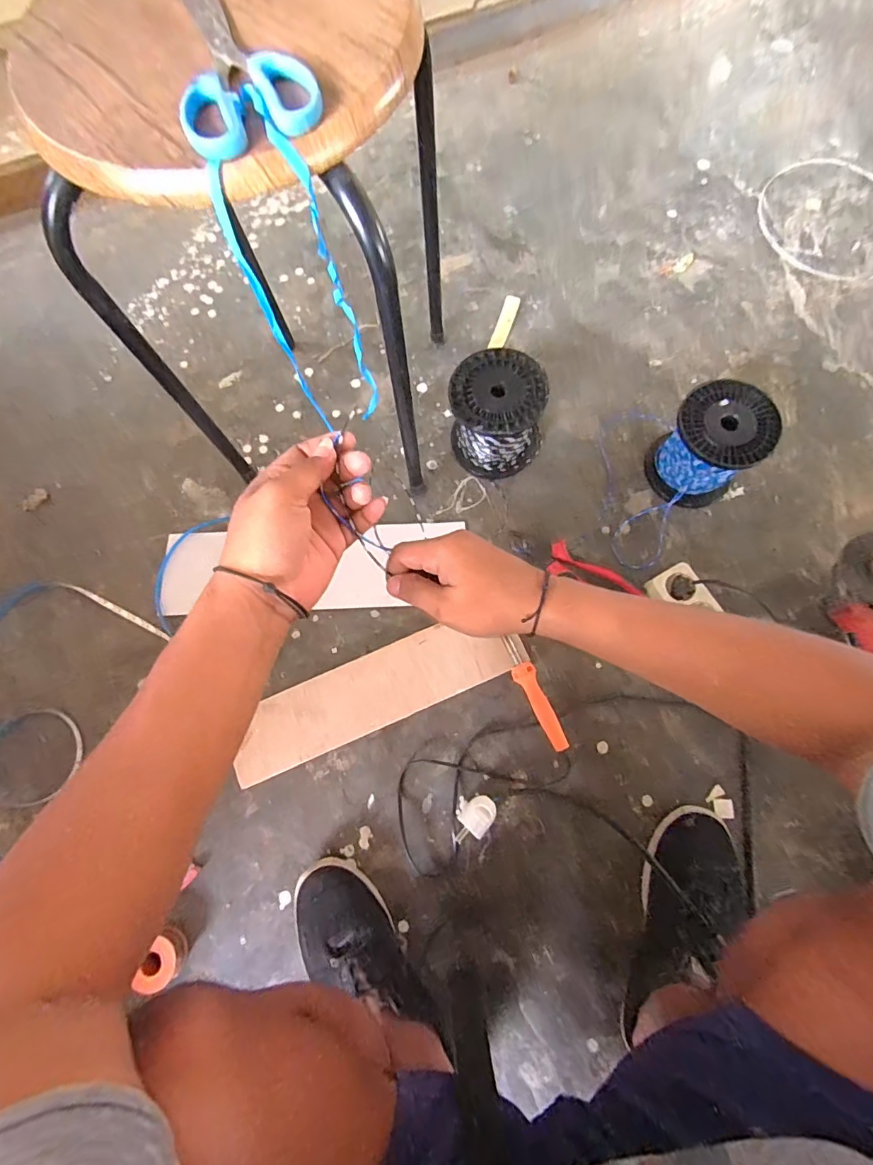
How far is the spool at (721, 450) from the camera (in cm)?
65.6
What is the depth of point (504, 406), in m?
0.624
